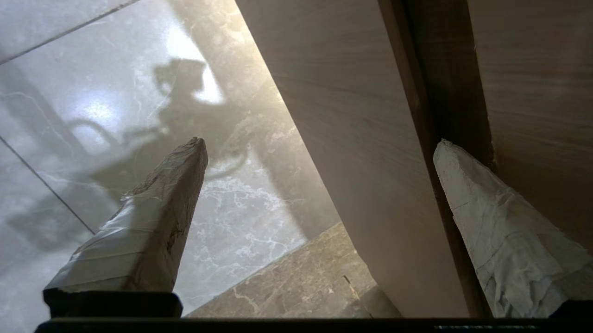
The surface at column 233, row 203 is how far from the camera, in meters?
Roughly 0.639m from the viewpoint.
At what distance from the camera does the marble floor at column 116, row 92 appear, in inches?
Estimated at 20.3in.
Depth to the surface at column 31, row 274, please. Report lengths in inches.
Its depth is about 22.2in.
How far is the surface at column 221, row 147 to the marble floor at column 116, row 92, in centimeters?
My estimate is 20.4cm.
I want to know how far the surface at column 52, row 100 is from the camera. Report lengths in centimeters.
It's roughly 49.1cm from the lens.
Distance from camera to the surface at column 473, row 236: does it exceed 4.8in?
no
